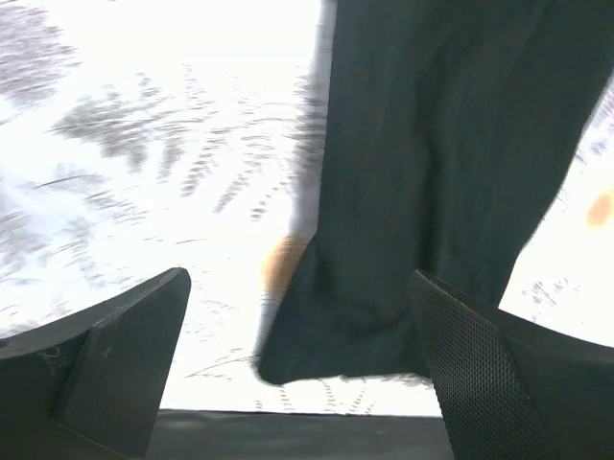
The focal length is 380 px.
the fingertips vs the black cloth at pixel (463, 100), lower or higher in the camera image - Lower.
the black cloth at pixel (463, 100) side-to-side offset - 9.9 cm right.
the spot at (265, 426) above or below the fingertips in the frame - Below.
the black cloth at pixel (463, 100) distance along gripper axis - 12.4 cm.
